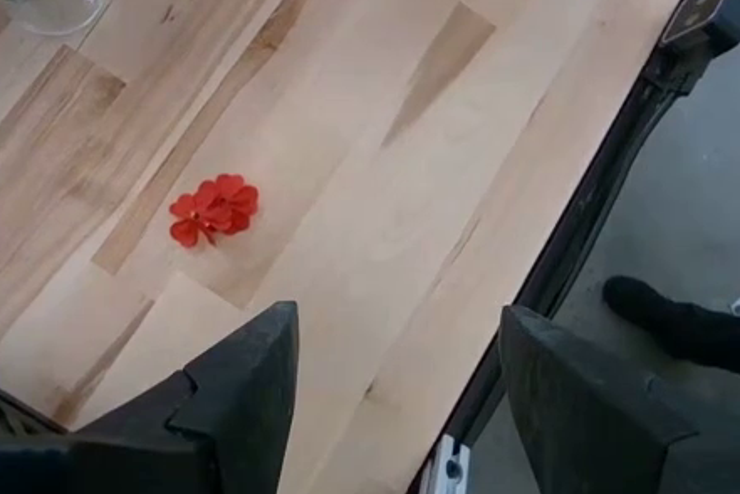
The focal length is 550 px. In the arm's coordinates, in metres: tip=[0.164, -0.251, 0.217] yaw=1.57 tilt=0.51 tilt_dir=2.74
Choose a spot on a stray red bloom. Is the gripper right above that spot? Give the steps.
Stray red bloom: pixel (217, 209)
Spot straight below the gripper: (296, 314)
Offset right in the picture ≈ -0.047 m
Offset up in the picture ≈ 0.061 m
Picture right, in the arm's axes = (cos(yaw), sin(yaw)) = (cos(1.57), sin(1.57)) = (0.001, 1.000)
Picture up, in the arm's axes = (-sin(yaw), cos(yaw)) = (-1.000, 0.001)
Move = offset right * picture right + offset up * picture up = -0.047 * (0.001, 1.000) + 0.061 * (-1.000, 0.001) = (-0.061, -0.047) m
Target = tip + move = (0.164, -0.251) + (-0.061, -0.047) = (0.103, -0.298) m
Distance to move = sqrt((-0.061)^2 + (-0.047)^2) = 0.077 m
Lined up (within 0.02 m)? 0.077 >= 0.02, so no
